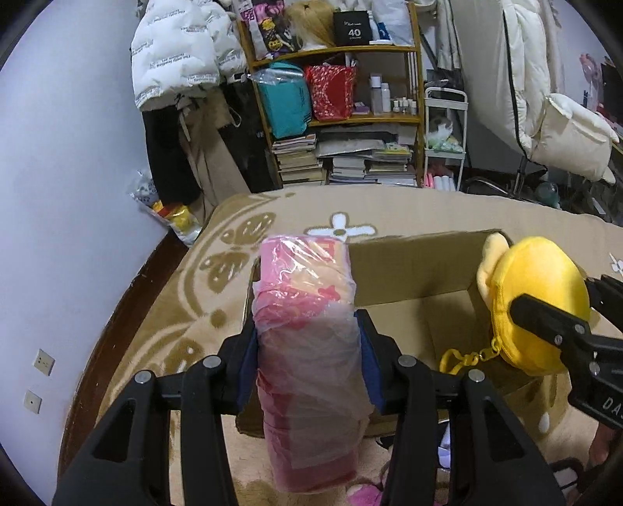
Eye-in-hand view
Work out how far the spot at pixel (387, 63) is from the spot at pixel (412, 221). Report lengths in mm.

980 mm

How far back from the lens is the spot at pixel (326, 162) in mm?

1058 mm

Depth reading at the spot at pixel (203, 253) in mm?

433 mm

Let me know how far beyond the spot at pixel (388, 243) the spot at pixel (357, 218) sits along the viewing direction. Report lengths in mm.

212 mm

